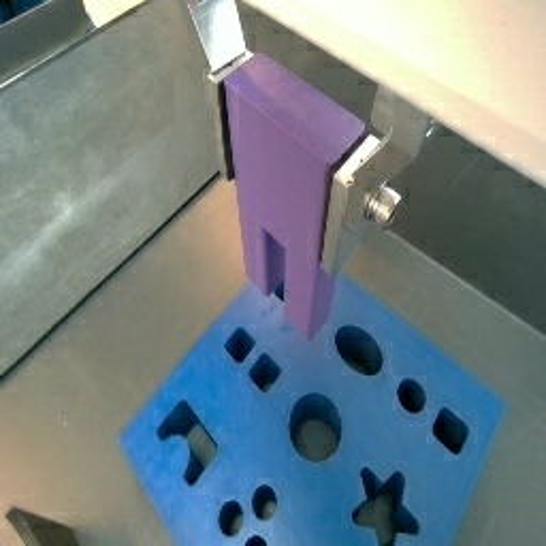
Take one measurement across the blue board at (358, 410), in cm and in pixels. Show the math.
Real span ≈ 30.1 cm
Edges: (141, 410), (502, 410)
Apparent span = 502 - 141 = 361 px
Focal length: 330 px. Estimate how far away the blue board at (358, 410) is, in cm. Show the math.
Depth = focal length · real span / apparent span = 330 · 30.1 / 361 = 27.5 cm
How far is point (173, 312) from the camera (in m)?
0.402
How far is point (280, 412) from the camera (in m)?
0.282
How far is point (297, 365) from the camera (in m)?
0.300
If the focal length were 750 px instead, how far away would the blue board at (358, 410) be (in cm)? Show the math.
Depth = focal length · real span / apparent span = 750 · 30.1 / 361 = 62.5 cm
